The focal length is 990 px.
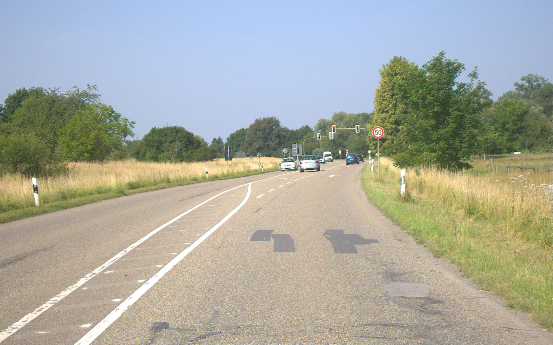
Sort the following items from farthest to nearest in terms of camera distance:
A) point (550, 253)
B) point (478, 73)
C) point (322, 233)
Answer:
point (478, 73) > point (322, 233) > point (550, 253)

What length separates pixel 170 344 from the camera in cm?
803

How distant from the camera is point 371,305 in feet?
33.3

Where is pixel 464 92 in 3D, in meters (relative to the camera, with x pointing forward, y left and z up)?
(48.87, -9.40, 3.76)

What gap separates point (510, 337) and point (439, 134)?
39677mm

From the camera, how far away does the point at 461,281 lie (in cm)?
1226

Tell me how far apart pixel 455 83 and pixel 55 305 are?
132 feet

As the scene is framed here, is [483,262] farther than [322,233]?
No

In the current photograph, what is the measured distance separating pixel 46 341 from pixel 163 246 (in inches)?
326

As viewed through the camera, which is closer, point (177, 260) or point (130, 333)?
point (130, 333)

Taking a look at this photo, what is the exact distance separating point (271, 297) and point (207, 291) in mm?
865

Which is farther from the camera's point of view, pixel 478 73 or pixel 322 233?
pixel 478 73

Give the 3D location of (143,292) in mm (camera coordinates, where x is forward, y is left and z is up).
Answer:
(10899, 1447, -1355)

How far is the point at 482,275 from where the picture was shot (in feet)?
39.9

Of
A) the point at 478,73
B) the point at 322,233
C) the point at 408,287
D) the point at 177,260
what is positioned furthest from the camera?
the point at 478,73

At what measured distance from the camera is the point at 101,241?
17.6m

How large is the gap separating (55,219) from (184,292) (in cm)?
1408

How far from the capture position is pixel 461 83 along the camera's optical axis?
48.2 meters

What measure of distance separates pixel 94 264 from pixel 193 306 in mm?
4149

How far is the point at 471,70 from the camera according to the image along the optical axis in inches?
1890

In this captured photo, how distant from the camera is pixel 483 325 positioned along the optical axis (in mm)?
8999

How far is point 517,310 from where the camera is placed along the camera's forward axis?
32.4 feet

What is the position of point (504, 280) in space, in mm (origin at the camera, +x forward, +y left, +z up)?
(11570, -2692, -1298)
